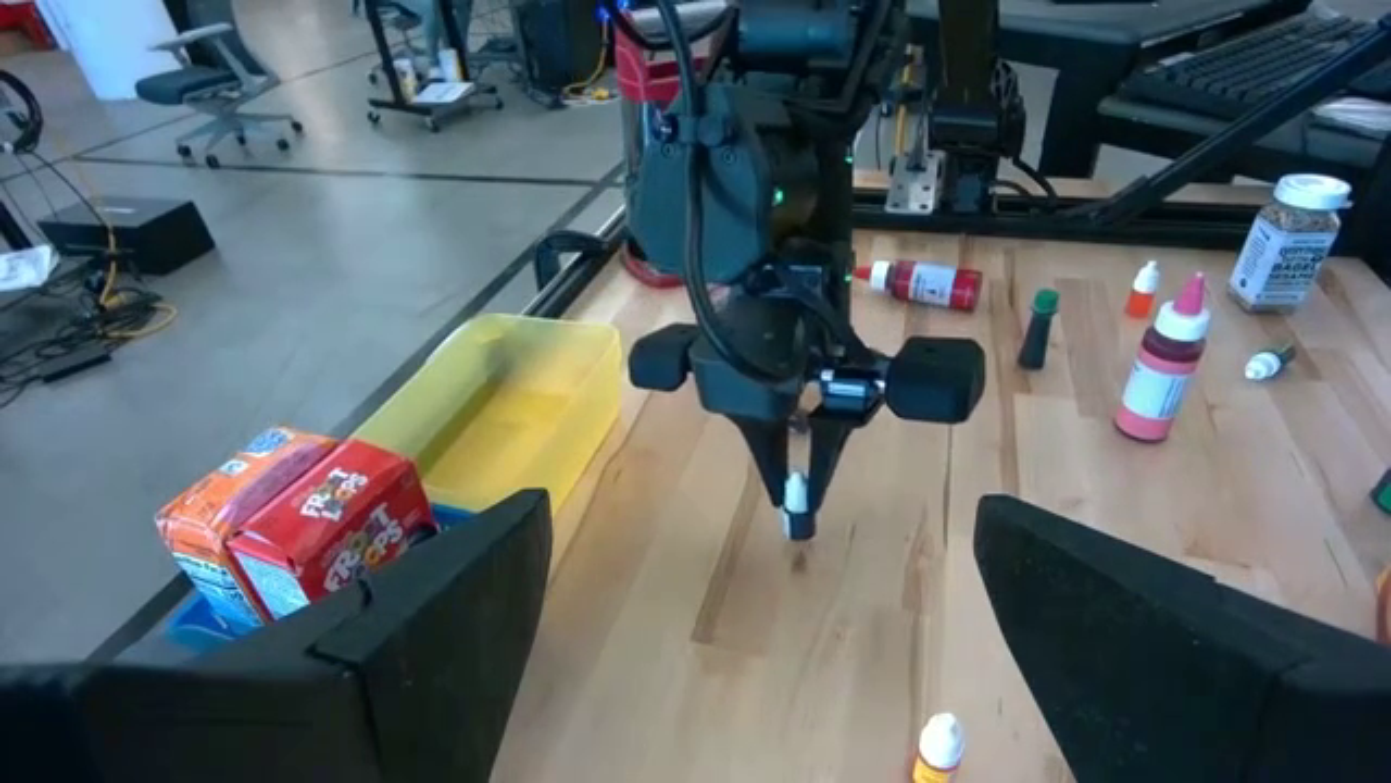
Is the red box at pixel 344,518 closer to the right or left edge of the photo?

left

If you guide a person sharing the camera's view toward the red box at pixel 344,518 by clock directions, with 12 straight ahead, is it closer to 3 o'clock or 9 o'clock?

9 o'clock

